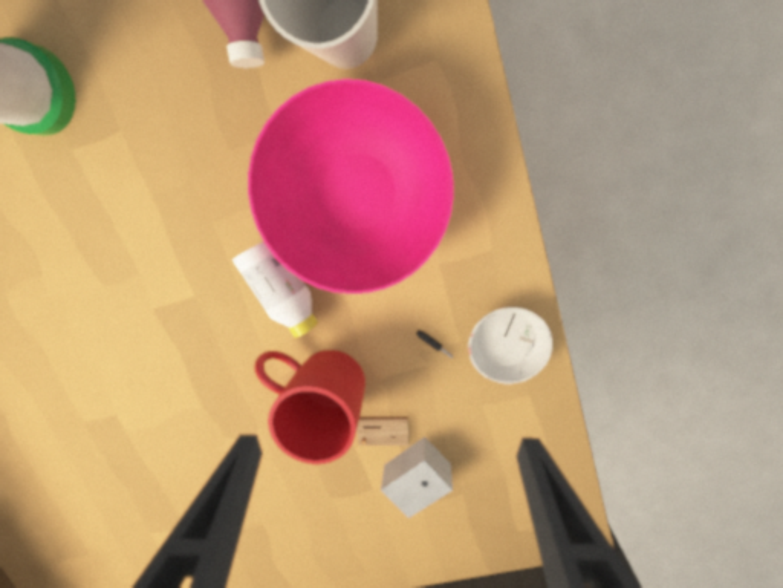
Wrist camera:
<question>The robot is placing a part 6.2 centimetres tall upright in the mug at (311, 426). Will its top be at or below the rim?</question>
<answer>Yes.</answer>
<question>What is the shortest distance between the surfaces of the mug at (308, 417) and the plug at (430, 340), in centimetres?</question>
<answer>~7.9 centimetres.</answer>
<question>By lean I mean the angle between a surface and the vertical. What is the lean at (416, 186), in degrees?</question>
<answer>~53 deg.</answer>
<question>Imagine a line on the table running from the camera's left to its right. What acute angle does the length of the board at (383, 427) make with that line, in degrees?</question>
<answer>~3 deg.</answer>
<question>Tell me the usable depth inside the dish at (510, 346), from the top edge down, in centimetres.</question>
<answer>~2.0 centimetres.</answer>
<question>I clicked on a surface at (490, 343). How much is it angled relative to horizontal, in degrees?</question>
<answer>~0 deg.</answer>
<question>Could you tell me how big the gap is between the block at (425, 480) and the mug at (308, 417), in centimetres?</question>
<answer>~8.7 centimetres.</answer>
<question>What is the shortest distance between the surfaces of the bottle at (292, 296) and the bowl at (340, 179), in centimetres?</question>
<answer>~1.6 centimetres.</answer>
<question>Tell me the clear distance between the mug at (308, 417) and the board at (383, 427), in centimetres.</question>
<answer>~1.6 centimetres.</answer>
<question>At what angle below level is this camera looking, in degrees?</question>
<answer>~73 deg.</answer>
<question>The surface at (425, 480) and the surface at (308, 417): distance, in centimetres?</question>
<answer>~15.5 centimetres.</answer>
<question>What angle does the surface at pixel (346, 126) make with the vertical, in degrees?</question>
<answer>~51 deg.</answer>
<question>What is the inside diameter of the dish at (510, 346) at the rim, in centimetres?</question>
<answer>~8.5 centimetres.</answer>
